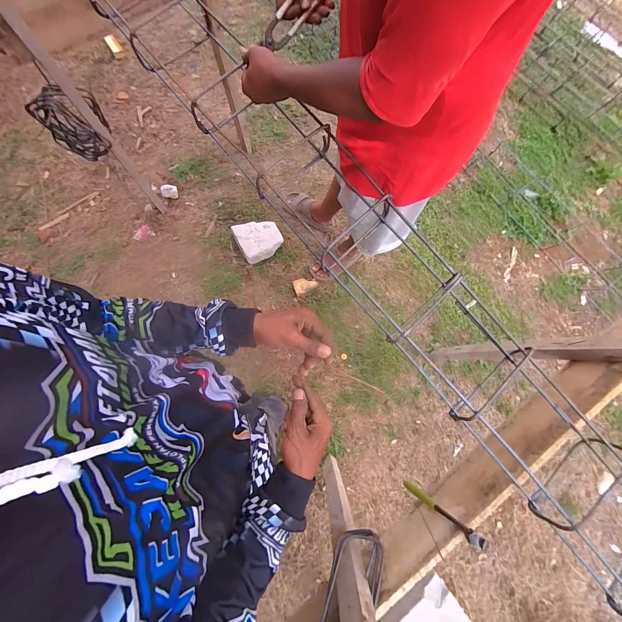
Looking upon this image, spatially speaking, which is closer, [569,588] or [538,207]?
[569,588]

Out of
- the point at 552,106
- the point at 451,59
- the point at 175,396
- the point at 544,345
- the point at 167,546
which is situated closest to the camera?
the point at 167,546

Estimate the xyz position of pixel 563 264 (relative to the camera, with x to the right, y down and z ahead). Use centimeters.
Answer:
(128.0, -23.7, 149.8)

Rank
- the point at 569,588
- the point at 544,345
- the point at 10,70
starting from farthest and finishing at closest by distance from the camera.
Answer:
the point at 10,70
the point at 569,588
the point at 544,345

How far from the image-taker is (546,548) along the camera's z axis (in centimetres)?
121.9

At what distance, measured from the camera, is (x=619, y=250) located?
1507 mm

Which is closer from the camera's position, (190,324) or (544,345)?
(190,324)

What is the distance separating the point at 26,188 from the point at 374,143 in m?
1.746

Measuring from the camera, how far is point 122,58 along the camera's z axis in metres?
1.608

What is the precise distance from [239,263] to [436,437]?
123.3 cm

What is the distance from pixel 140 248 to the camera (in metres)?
1.445

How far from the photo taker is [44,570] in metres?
0.148

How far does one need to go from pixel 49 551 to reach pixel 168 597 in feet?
0.323

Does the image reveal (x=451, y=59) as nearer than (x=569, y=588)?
Yes

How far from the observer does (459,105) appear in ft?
1.685

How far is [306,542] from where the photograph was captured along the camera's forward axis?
1203 millimetres

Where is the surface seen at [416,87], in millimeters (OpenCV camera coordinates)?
(142, -302, 399)

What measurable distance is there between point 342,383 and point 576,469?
109.6 cm

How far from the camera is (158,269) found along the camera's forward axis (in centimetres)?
142.8

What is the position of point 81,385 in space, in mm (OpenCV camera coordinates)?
(-169, 55, 217)

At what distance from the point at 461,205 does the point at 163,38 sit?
1967 mm

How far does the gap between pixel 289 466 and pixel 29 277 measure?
0.369 meters

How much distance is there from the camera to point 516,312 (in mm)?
1468
